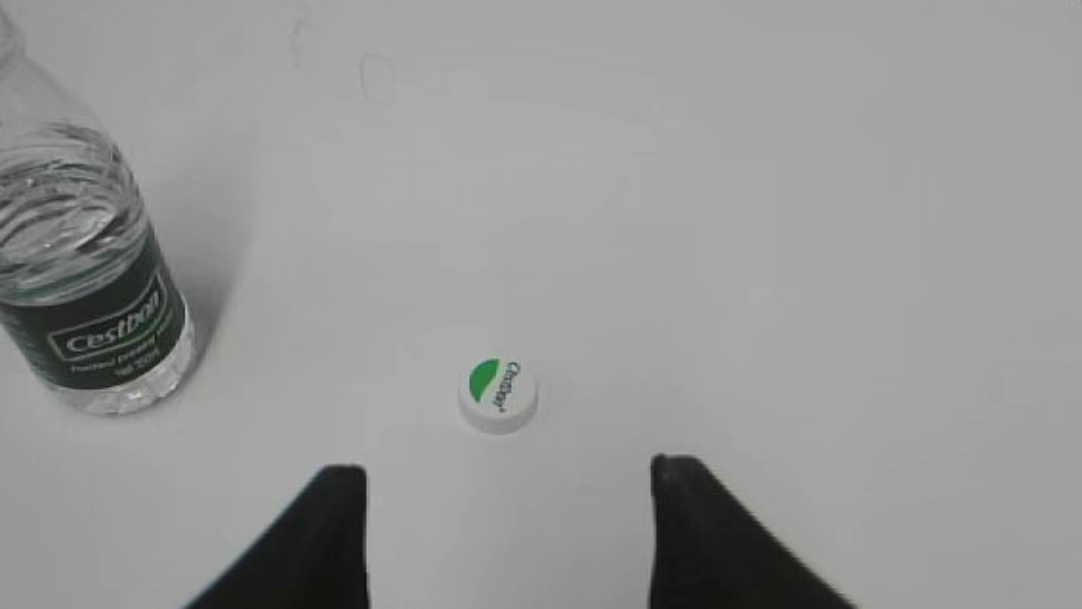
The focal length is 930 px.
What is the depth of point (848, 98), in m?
0.482
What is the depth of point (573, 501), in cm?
35.1
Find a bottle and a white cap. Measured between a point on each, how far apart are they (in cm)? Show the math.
Bottle: pixel (41, 216), depth: about 28.5 cm
White cap: pixel (499, 392), depth: about 36.1 cm
Difference across the image: about 14.8 cm
Depth difference = 36.1 - 28.5 = 7.6 cm
Straight-line distance = sqrt(difference across the image^2 + depth difference^2) = sqrt(14.8^2 + 7.6^2) = 16.6 cm
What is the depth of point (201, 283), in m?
0.395
